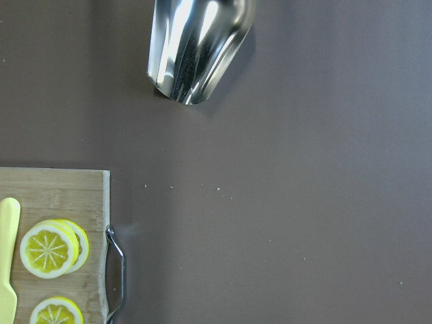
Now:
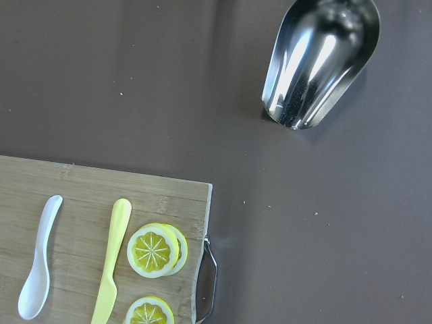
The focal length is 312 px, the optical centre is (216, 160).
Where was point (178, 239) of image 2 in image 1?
[76, 233]
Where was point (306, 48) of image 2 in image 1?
[189, 15]
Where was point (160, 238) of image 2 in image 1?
[56, 235]
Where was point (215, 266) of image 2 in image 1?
[121, 255]
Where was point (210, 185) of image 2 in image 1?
[107, 172]
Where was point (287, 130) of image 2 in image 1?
[182, 106]
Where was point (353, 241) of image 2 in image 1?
[256, 212]
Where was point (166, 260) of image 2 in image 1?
[65, 258]
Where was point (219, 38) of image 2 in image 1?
[99, 9]
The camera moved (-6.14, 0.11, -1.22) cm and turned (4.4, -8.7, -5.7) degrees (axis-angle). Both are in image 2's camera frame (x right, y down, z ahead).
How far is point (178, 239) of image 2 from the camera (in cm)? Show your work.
Match in image 1: (76, 233)
Lens distortion: small
With the camera's turn undone = (76, 233) rotated by (-4.4, 8.7, 5.7) degrees = (120, 242)
Shift in x = 120 - 178 = -58 px
Pixels from centre = 120 - 216 = -96 px
Depth = (focal length × move right - pixels from centre × move ahead) / shift = (312 × (-6.14) - (-96) × (-1.22)) / (-58) = (-1915.68 - 117.12) / (-58) = -2032.8 / (-58) = 35.0 cm
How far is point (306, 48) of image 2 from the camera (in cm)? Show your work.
Match in image 1: (189, 15)
Lens distortion: small
With the camera's turn undone = (189, 15) rotated by (-4.4, 8.7, 5.7) degrees = (249, 43)
Shift in x = 249 - 306 = -57 px
Pixels from centre = 249 - 216 = 33 px
Depth = (focal length × move right - pixels from centre × move ahead) / shift = (312 × (-6.14) - 33 × (-1.22)) / (-57) = (-1915.68 - (-40.26)) / (-57) = -1875.42 / (-57) = 32.9 cm
